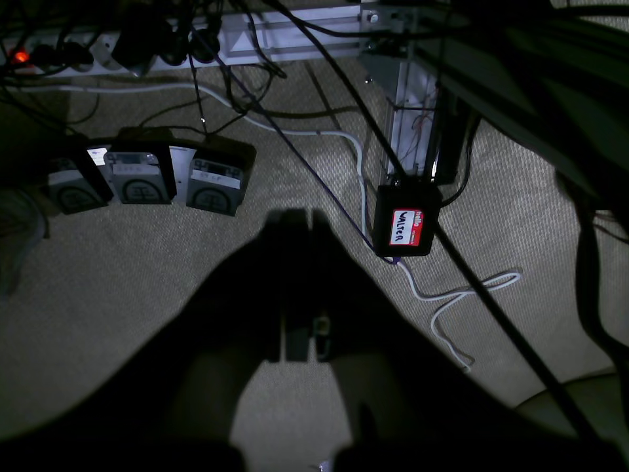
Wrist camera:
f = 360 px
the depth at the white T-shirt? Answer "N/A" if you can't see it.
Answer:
N/A
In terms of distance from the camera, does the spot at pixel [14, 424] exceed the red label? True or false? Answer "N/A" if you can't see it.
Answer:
true
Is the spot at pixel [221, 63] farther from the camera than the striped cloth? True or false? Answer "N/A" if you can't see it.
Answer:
N/A
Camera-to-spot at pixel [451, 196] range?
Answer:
around 70 centimeters
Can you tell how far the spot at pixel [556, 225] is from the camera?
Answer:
around 74 centimeters
